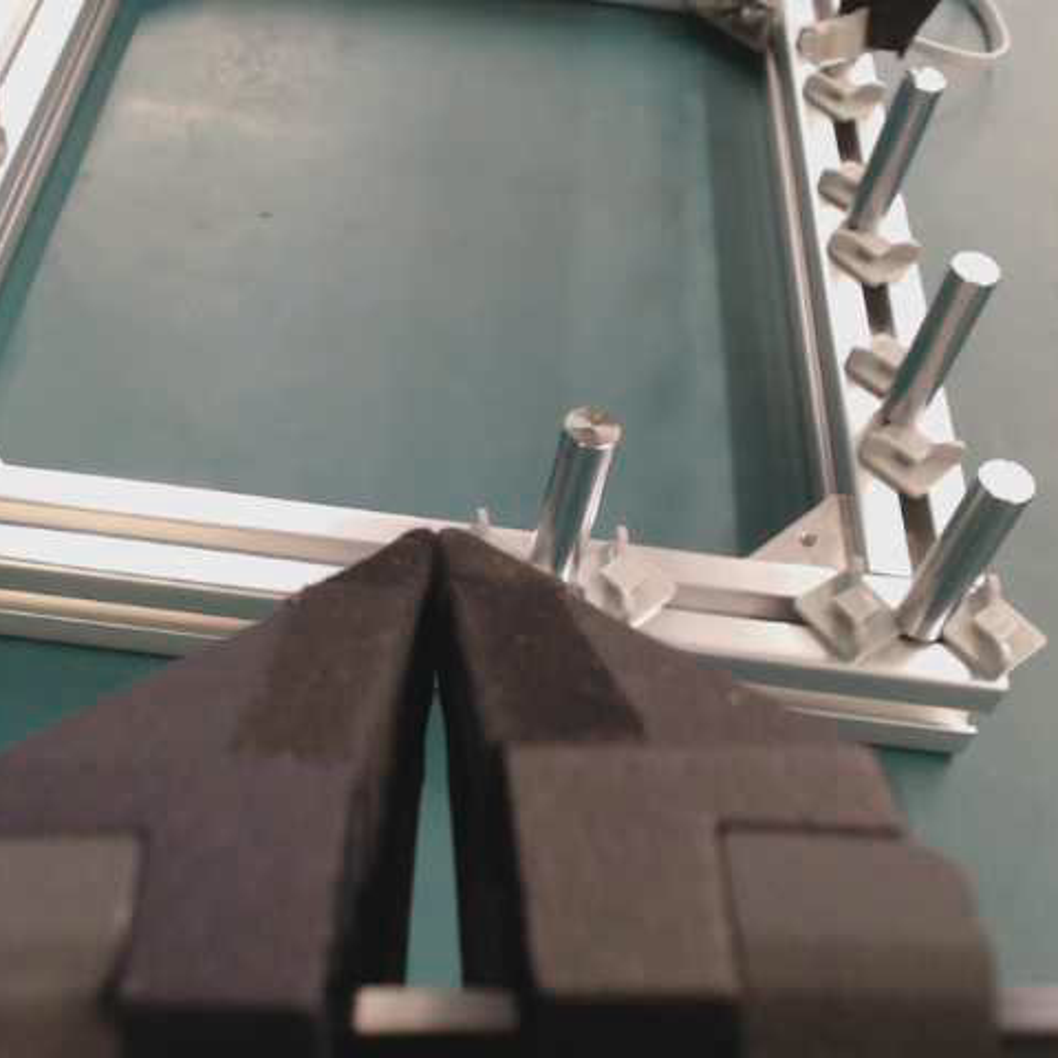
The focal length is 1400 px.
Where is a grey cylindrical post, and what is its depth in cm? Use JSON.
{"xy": [999, 494], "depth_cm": 29.1}
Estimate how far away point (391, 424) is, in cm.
40.3
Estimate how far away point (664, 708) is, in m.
0.093
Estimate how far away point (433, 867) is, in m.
0.310
